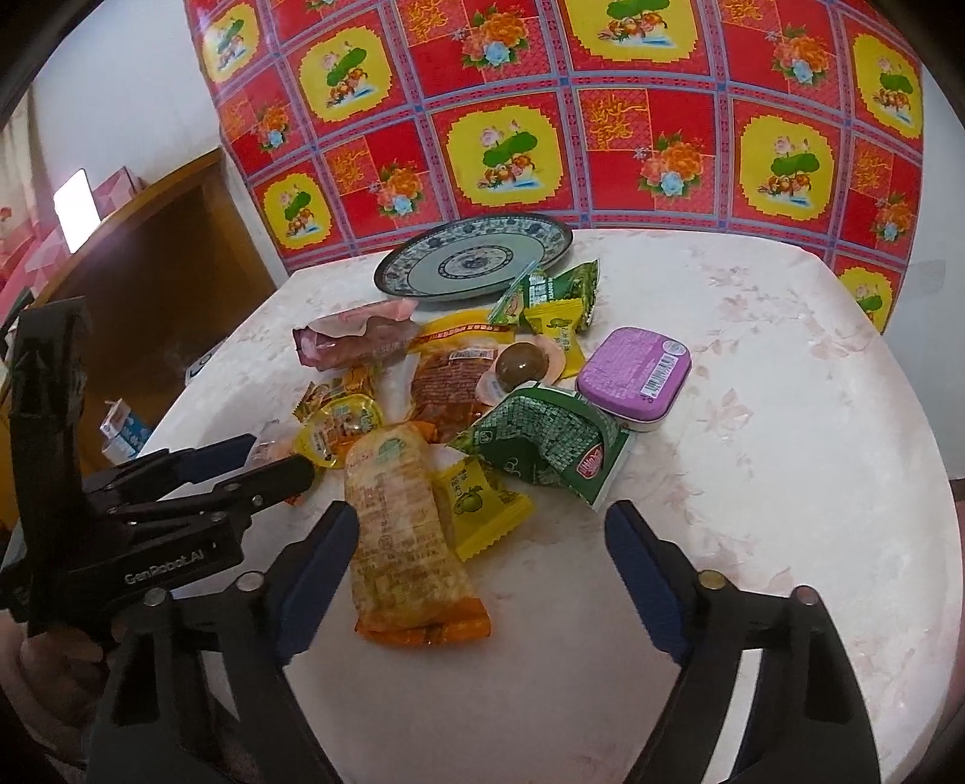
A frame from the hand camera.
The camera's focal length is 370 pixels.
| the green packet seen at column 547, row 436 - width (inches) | 2.1 |
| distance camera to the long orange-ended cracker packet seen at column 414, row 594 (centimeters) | 11.3 |
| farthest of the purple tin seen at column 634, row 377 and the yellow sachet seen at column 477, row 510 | purple tin |
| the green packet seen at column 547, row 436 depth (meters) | 0.133 |
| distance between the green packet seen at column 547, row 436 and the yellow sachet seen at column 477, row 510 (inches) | 1.5 |
